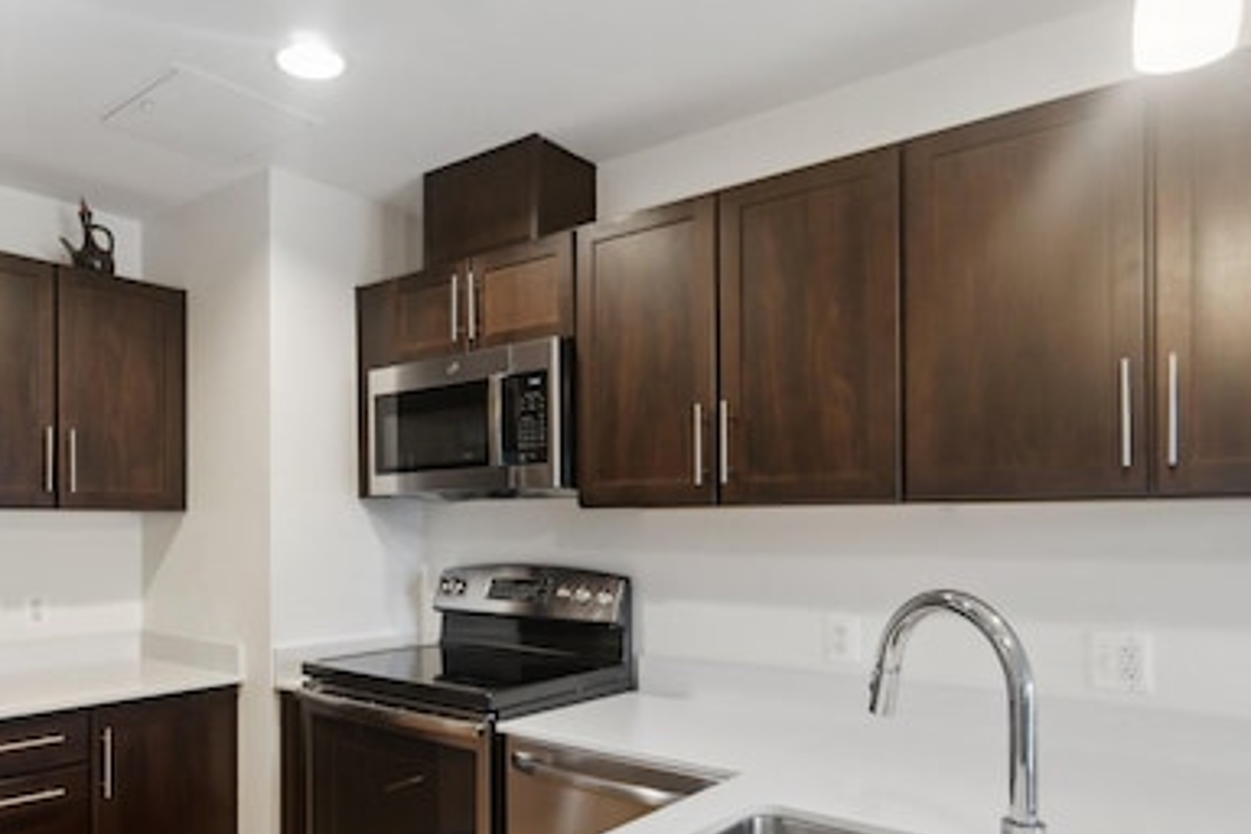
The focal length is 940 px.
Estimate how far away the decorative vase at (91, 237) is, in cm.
308.0
